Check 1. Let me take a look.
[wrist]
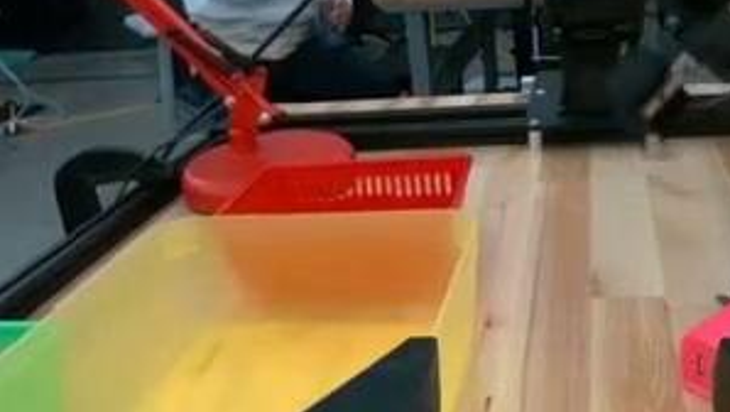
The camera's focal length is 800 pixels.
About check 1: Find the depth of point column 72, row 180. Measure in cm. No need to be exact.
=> 72 cm
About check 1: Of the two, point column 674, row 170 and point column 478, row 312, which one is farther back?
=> point column 674, row 170
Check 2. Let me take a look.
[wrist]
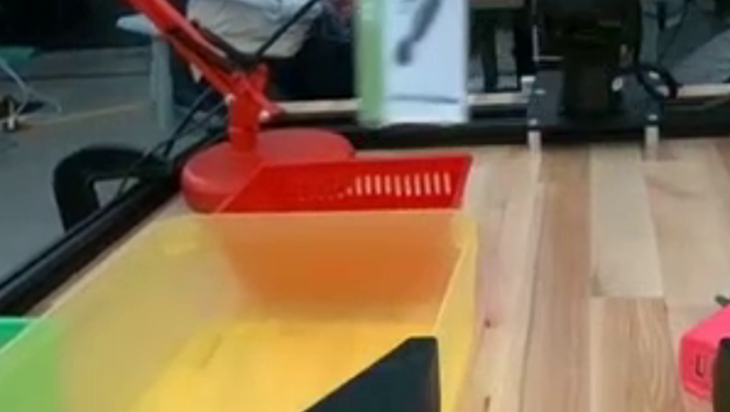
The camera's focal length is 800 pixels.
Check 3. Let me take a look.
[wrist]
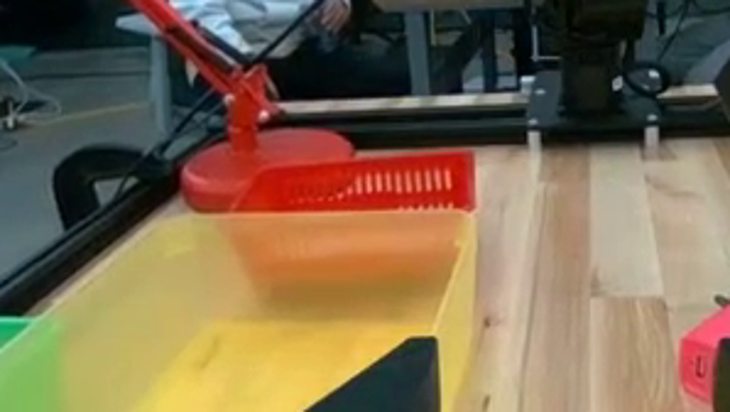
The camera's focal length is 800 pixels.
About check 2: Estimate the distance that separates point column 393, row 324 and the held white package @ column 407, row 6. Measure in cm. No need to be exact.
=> 18 cm
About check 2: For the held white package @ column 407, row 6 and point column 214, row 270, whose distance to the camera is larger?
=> point column 214, row 270
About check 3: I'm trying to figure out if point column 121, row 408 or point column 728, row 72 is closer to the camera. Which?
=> point column 728, row 72
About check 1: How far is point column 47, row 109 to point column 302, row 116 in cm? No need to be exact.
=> 412 cm
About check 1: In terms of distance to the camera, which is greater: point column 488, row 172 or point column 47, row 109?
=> point column 47, row 109
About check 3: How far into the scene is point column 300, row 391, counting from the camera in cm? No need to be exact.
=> 42 cm
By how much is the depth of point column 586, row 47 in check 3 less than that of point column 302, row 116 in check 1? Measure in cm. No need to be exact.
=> 16 cm
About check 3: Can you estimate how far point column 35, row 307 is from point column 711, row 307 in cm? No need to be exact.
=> 43 cm
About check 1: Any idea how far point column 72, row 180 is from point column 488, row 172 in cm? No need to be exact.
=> 35 cm
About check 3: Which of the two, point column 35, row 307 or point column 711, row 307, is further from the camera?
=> point column 35, row 307
